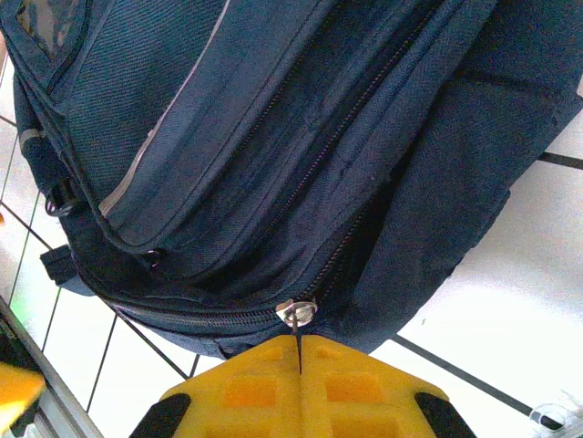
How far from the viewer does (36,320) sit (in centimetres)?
38.1

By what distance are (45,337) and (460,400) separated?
0.393 metres

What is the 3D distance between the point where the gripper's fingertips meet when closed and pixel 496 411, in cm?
11.2

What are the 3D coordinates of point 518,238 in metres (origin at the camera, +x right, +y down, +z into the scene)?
(0.096, 0.007, 0.151)

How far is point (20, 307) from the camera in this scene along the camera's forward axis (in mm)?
406

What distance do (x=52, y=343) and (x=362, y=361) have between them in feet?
1.292

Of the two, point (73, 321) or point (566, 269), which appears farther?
point (73, 321)

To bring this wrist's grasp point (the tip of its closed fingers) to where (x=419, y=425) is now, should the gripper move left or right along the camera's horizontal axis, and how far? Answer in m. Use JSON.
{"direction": "right", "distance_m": 0.017}

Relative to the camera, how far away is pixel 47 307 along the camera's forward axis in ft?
1.213

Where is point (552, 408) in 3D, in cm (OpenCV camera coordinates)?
(10.3, 7.3, 14.0)

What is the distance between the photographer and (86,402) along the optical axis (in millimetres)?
316

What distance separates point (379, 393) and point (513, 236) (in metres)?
0.119

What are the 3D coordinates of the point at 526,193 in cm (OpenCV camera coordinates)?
(10.0, -1.2, 15.1)

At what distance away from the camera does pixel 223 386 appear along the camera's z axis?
0.068 m

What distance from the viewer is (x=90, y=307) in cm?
32.6

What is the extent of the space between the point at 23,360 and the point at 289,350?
0.429 m

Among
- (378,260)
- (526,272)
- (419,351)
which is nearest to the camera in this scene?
(378,260)

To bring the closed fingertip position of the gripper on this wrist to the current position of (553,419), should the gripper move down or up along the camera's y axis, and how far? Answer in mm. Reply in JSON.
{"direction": "down", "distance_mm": 42}

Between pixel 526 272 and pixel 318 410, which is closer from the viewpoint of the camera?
pixel 318 410

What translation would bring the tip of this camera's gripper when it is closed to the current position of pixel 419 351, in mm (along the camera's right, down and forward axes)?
(59, 26, 76)

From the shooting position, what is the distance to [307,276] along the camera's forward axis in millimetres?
116

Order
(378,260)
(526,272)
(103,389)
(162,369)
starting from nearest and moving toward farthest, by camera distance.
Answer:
(378,260) → (526,272) → (162,369) → (103,389)

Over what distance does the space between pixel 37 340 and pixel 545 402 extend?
440 mm

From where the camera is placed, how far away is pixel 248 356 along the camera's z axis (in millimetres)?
78

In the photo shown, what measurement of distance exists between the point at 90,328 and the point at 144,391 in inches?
3.57

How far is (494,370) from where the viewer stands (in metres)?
0.152
